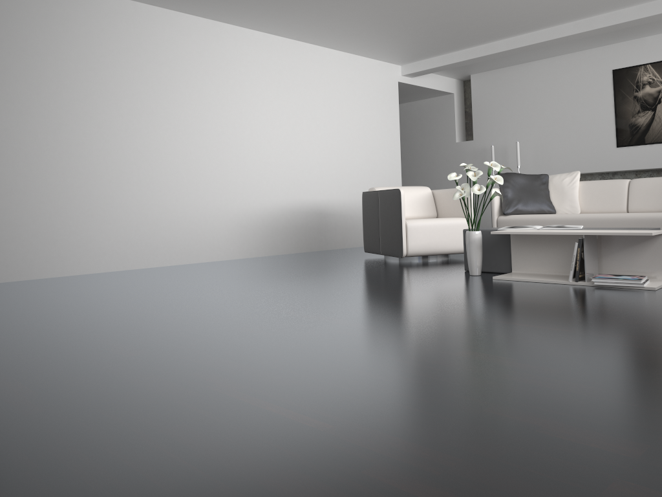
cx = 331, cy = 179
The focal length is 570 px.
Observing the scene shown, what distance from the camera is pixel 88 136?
196 inches

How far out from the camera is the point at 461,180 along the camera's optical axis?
29.2 ft

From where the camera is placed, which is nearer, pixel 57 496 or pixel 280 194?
pixel 57 496

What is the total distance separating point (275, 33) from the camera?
21.2 ft

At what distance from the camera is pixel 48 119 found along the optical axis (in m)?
4.75

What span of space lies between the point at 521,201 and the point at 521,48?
2173mm

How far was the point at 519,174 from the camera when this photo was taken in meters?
5.90

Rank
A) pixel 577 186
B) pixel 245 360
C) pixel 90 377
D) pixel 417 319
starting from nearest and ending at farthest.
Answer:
pixel 90 377 → pixel 245 360 → pixel 417 319 → pixel 577 186

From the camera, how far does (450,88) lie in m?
8.96

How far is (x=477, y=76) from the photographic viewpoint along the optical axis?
8.72 m

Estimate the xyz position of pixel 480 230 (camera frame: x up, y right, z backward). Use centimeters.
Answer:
(-36, 106, -405)

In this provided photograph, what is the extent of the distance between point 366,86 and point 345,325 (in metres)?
5.49

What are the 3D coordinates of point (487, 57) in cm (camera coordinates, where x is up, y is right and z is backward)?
(156, 198, -722)

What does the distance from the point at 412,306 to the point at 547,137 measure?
583 cm

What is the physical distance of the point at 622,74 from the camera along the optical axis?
23.7 ft

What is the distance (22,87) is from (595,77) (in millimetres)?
6639

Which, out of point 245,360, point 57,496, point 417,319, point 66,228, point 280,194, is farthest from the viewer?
point 280,194

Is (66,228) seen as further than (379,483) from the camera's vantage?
Yes

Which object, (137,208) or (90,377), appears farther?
(137,208)

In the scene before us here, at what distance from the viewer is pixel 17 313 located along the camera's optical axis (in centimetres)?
299

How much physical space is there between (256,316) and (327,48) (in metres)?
4.97

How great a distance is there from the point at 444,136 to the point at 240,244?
14.4ft

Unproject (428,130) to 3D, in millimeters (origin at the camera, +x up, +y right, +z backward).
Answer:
(817, 1612, -9366)
